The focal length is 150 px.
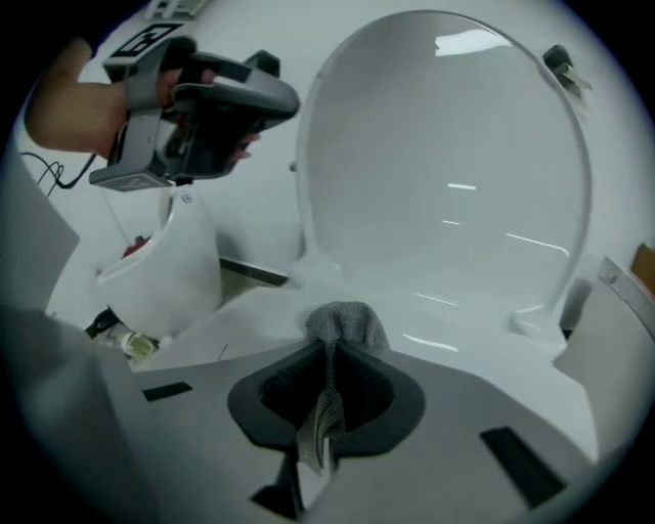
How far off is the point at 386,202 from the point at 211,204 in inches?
44.09

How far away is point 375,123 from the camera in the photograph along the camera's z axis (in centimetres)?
15.0

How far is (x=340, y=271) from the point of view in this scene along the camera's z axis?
192 millimetres

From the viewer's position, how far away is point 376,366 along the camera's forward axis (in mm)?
66

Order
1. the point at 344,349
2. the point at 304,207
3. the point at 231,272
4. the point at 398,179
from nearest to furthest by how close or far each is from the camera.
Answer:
the point at 344,349
the point at 398,179
the point at 304,207
the point at 231,272

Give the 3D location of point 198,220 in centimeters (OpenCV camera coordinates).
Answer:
(-58.1, -18.8, 54.4)

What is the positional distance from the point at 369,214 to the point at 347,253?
0.054 meters

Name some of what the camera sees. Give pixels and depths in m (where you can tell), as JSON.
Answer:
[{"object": "raised lid", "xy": [451, 154]}, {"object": "grey cloth", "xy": [343, 326], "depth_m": 0.103}]

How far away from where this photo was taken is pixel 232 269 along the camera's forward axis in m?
1.021

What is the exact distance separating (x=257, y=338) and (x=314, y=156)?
216mm

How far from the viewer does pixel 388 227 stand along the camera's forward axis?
164 millimetres

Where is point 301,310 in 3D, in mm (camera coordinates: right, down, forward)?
(-28, 44, 139)

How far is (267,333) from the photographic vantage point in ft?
0.397

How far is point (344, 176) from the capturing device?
0.569 feet

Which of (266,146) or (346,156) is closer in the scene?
(346,156)

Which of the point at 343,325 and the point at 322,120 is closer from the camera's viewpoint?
the point at 343,325

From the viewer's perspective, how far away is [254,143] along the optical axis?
1.839ft

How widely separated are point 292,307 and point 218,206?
3.359 feet
